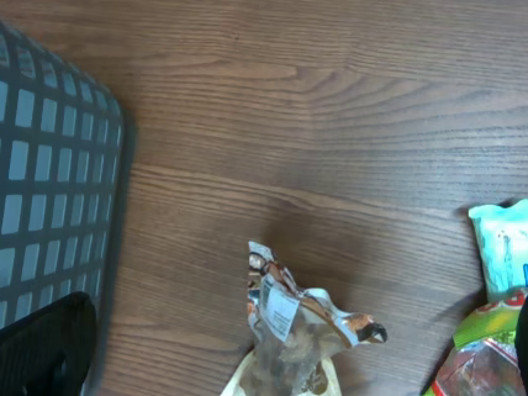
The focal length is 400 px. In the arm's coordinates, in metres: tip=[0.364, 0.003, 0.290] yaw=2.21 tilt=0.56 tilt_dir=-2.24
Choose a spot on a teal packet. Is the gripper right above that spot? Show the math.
Teal packet: at (524, 231)
Going straight down, the gripper lands at: (349, 237)
Error right in the image ≈ 0.144 m
Error up in the image ≈ 0.009 m
Image right, in the arm's axes = (cos(yaw), sin(yaw)) = (cos(2.21), sin(2.21)) = (-0.597, 0.803)
Image up, in the arm's axes = (-sin(yaw), cos(yaw)) = (-0.803, -0.597)
Move = error right × image right + error up × image up = 0.144 × (-0.597, 0.803) + 0.009 × (-0.803, -0.597) = (-0.093, 0.110) m
Target = tip + move = (0.364, 0.003) + (-0.093, 0.110) = (0.271, 0.113) m
Length of the move = √((-0.093)² + 0.110²) = 0.144 m
Lined up (within 0.02 m)? 0.144 ≥ 0.02, so no
